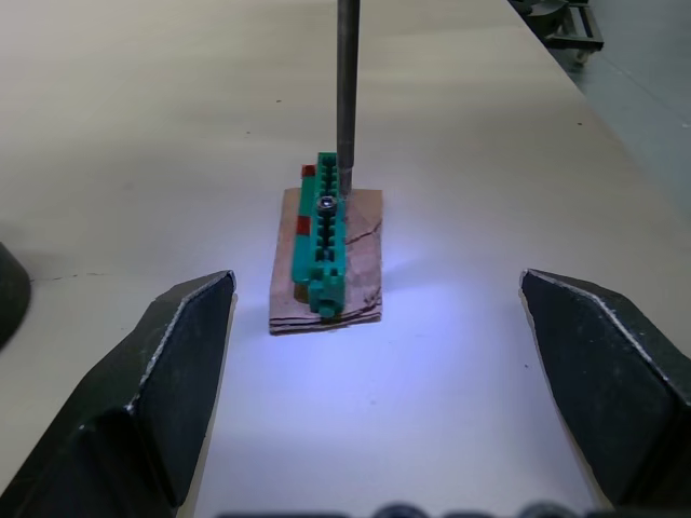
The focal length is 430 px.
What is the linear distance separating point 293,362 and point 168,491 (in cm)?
3.8

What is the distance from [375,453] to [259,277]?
54 millimetres

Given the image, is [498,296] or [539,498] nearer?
[539,498]

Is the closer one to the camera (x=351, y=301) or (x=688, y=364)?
(x=688, y=364)

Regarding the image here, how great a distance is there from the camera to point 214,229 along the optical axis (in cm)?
12.7

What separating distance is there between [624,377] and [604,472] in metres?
0.02

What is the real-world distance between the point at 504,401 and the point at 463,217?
5.6 centimetres

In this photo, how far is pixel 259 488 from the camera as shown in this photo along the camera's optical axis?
3.14 inches

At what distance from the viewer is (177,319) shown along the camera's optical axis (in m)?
0.07

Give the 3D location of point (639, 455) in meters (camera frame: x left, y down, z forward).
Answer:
(-0.044, 0.030, 0.063)

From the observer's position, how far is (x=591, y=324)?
0.07 metres

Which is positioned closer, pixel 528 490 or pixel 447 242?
pixel 528 490

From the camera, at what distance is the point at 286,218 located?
124 mm

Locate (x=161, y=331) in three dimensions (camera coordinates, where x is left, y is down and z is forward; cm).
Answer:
(2.9, 1.2, 6.7)

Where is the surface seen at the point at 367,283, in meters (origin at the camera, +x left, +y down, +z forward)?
(-0.005, 0.006, 0.107)

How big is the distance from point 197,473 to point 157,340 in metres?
0.03

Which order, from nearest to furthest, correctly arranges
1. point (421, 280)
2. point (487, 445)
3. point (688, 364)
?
point (688, 364) < point (487, 445) < point (421, 280)

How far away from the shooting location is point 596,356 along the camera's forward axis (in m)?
0.07

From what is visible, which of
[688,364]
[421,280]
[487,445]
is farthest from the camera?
[421,280]

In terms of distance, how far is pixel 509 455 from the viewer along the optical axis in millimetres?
82

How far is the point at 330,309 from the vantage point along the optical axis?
9.9 cm

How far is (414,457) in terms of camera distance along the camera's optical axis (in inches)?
3.24

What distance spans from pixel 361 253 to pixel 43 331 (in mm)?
82
